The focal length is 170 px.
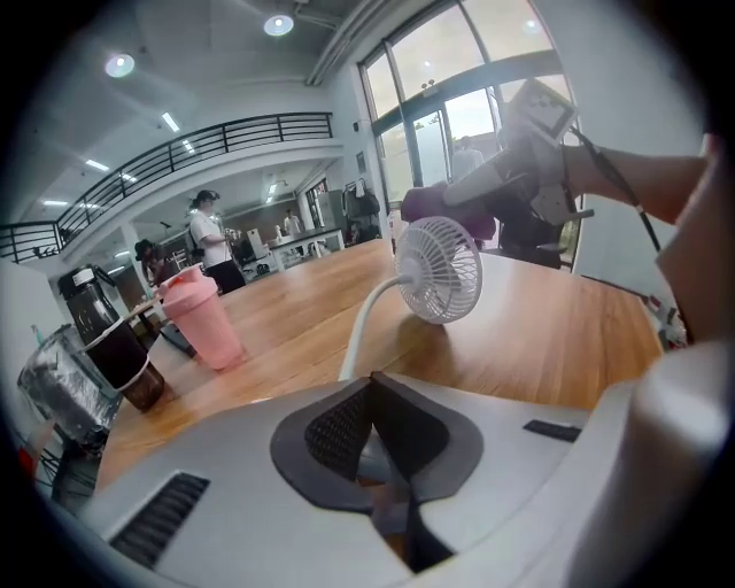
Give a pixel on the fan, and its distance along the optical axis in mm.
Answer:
(449,270), 182 mm

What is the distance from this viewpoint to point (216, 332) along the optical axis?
21.1cm

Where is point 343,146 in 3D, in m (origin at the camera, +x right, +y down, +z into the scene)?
(-0.615, -3.450, 3.418)

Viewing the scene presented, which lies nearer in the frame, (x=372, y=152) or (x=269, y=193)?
(x=372, y=152)

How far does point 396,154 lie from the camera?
9.590 ft

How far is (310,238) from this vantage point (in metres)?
1.718

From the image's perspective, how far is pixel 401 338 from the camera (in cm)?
23.7

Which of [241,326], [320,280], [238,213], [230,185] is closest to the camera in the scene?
[241,326]

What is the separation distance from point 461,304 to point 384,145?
4190mm

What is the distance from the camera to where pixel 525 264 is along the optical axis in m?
0.358

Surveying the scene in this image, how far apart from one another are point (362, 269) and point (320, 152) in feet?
14.363

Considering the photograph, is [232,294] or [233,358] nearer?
[233,358]

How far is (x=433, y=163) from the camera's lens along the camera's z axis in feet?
8.045

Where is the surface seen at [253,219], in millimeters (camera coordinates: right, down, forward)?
(-3641, -2206, 4604)

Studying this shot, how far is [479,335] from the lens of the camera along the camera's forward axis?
0.682ft

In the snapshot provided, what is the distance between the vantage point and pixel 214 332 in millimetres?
208

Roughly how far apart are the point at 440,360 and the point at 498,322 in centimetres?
11.7

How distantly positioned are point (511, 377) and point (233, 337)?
39.5cm
